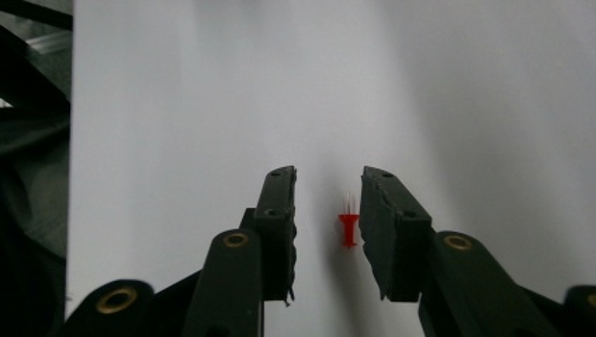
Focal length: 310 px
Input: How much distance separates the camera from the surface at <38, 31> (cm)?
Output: 108.3cm
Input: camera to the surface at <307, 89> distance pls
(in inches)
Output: 6.2in
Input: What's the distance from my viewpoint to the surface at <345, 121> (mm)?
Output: 149mm
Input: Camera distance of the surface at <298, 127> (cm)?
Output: 15.2cm
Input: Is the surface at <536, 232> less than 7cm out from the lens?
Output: no
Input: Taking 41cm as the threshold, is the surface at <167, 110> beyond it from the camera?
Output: no
